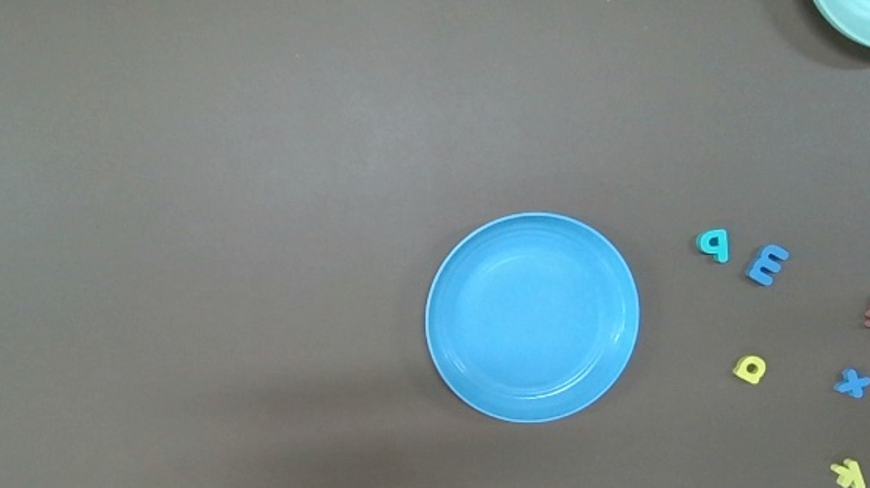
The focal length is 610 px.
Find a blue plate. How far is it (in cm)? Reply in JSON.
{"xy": [534, 308], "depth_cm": 57.5}
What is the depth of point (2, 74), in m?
0.559
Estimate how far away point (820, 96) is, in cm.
54.7
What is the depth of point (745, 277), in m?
0.573
